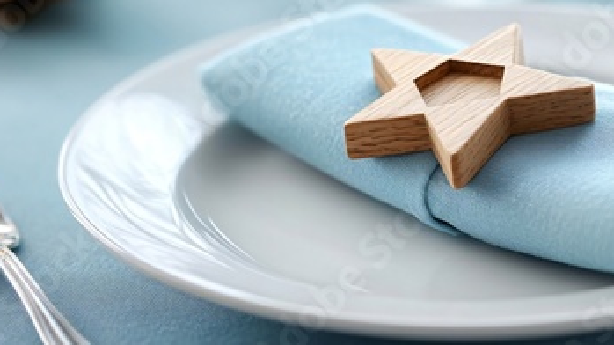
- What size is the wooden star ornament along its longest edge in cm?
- 6.8 centimetres
